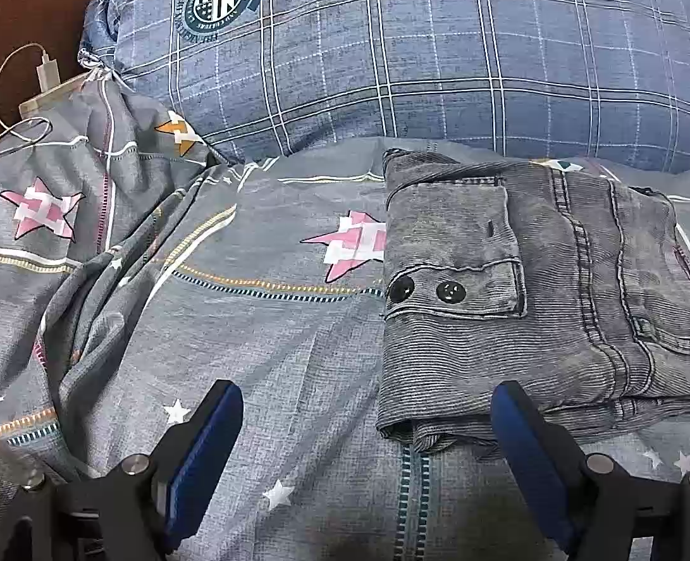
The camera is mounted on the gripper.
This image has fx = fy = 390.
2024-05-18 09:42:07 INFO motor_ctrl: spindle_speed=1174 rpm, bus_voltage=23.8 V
1. how far between the surface at column 452, row 66 and the grey denim pants near column 544, row 292
Use meters. Reply in plain English.
I get 0.420 metres.
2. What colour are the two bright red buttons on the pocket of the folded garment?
The buttons on the pocket are black, not bright red.
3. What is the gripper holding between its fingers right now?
The gripper isn't holding anything; its fingers are open.
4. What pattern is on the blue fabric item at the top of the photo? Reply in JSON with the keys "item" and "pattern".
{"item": "blue pillow", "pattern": "plaid"}
5. Do you think the surface at column 341, row 362 or the grey denim pants near column 544, row 292 is closer to the camera? Reply in plain English.
That's the grey denim pants near column 544, row 292.
6. How far from the surface at column 632, row 322 is the star-patterned bed sheet near column 253, row 343? Use meters. Reply in plain English.
My estimate is 0.228 metres.
7. Say how far the large blue plaid pillow near column 430, row 26 is from the surface at column 99, row 298. Use meters. Reply in plain English.
The distance is about 0.518 metres.
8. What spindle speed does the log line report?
The log line reports a spindle speed of 1174 rpm.
